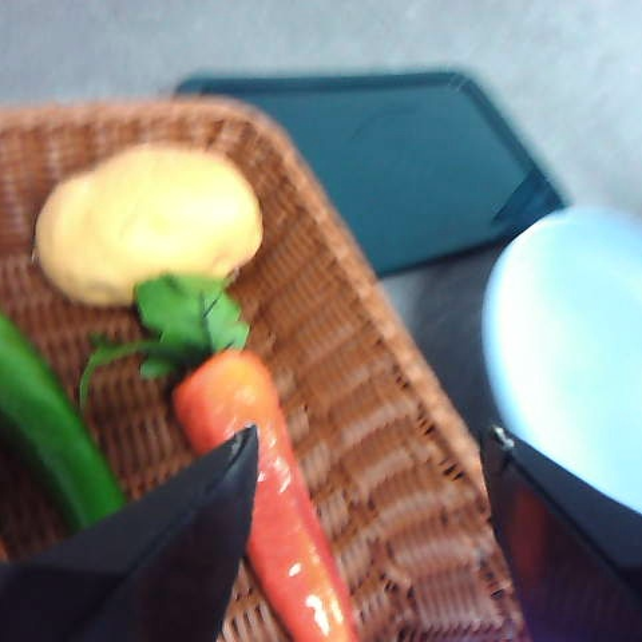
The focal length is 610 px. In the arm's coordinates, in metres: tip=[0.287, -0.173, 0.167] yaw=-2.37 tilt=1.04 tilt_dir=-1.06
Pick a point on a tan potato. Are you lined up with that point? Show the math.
Tan potato: at (150, 241)
Going straight down, the gripper lands at: (233, 588)
Error right in the picture: about -0.060 m
Error up in the picture: about 0.114 m
Picture right, in the arm's axes = (cos(yaw), sin(yaw)) = (cos(-2.37), sin(-2.37)) = (-0.717, -0.697)
Picture up, in the arm's axes = (-sin(yaw), cos(yaw)) = (0.697, -0.717)
Move = error right * picture right + error up * picture up = -0.060 * (-0.717, -0.697) + 0.114 * (0.697, -0.717) = (0.122, -0.040) m
Target = tip + move = (0.287, -0.173) + (0.122, -0.040) = (0.409, -0.213) m
Distance to move = sqrt(0.122^2 + (-0.040)^2) = 0.128 m
Lined up (within 0.02 m)? 0.128 >= 0.02, so no
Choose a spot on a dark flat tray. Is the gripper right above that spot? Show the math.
Dark flat tray: at (389, 161)
Going straight down, the gripper lands at: (233, 588)
Error right in the picture: about 0.075 m
Error up in the picture: about 0.290 m
Picture right, in the arm's axes = (cos(yaw), sin(yaw)) = (cos(-2.37), sin(-2.37)) = (-0.717, -0.697)
Picture up, in the arm's axes = (-sin(yaw), cos(yaw)) = (0.697, -0.717)
Move = error right * picture right + error up * picture up = 0.075 * (-0.717, -0.697) + 0.290 * (0.697, -0.717) = (0.148, -0.260) m
Target = tip + move = (0.287, -0.173) + (0.148, -0.260) = (0.435, -0.433) m
Distance to move = sqrt(0.148^2 + (-0.260)^2) = 0.299 m
Lined up (within 0.02 m)? 0.299 >= 0.02, so no
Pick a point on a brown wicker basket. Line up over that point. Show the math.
Brown wicker basket: at (376, 403)
Going straight down, the gripper lands at: (233, 588)
Error right in the picture: about 0.047 m
Error up in the picture: about 0.073 m
Picture right, in the arm's axes = (cos(yaw), sin(yaw)) = (cos(-2.37), sin(-2.37)) = (-0.717, -0.697)
Picture up, in the arm's axes = (-sin(yaw), cos(yaw)) = (0.697, -0.717)
Move = error right * picture right + error up * picture up = 0.047 * (-0.717, -0.697) + 0.073 * (0.697, -0.717) = (0.017, -0.085) m
Target = tip + move = (0.287, -0.173) + (0.017, -0.085) = (0.304, -0.258) m
Distance to move = sqrt(0.017^2 + (-0.085)^2) = 0.087 m
Lined up already (within 0.02 m)? 0.087 >= 0.02, so no
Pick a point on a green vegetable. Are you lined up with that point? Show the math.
Green vegetable: at (22, 403)
Going straight down, the gripper lands at: (233, 588)
Error right in the picture: about -0.088 m
Error up in the picture: about 0.048 m
Picture right, in the arm's axes = (cos(yaw), sin(yaw)) = (cos(-2.37), sin(-2.37)) = (-0.717, -0.697)
Picture up, in the arm's axes = (-sin(yaw), cos(yaw)) = (0.697, -0.717)
Move = error right * picture right + error up * picture up = -0.088 * (-0.717, -0.697) + 0.048 * (0.697, -0.717) = (0.097, 0.027) m
Target = tip + move = (0.287, -0.173) + (0.097, 0.027) = (0.384, -0.146) m
Distance to move = sqrt(0.097^2 + 0.027^2) = 0.101 m
Lined up (within 0.02 m)? 0.101 >= 0.02, so no
